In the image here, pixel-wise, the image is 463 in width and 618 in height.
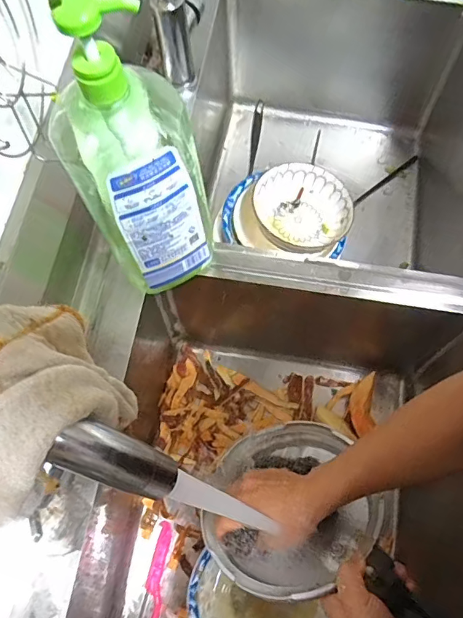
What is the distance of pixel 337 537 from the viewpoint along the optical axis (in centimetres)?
45.4

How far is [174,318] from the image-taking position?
2.367ft

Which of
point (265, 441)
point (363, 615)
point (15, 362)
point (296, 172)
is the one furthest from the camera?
point (296, 172)

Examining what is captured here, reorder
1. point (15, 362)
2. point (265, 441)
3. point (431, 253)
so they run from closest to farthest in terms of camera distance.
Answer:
point (15, 362)
point (265, 441)
point (431, 253)

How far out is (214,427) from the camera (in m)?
0.737

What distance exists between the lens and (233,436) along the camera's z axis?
0.731m

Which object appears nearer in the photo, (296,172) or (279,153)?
(296,172)

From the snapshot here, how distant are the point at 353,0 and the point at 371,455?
0.786 metres

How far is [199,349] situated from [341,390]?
0.259 metres

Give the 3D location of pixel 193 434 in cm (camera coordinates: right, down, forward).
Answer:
(-6.3, 21.5, 73.4)

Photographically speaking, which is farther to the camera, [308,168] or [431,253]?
[431,253]

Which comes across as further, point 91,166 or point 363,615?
point 91,166

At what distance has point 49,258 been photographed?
1.909 ft

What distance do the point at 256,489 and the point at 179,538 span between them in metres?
0.313

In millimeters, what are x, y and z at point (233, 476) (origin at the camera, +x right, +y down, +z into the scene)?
(3, 204, 516)

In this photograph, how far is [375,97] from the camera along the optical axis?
3.389 ft

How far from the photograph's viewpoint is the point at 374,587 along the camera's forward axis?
0.375 metres

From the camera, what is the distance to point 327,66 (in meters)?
0.986

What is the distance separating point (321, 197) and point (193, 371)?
0.369 m

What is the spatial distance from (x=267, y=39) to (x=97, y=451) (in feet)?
3.126

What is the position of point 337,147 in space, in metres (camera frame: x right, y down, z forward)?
(0.231, -0.335, 1.038)

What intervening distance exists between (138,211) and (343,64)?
0.723 metres

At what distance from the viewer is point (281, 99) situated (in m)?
1.055
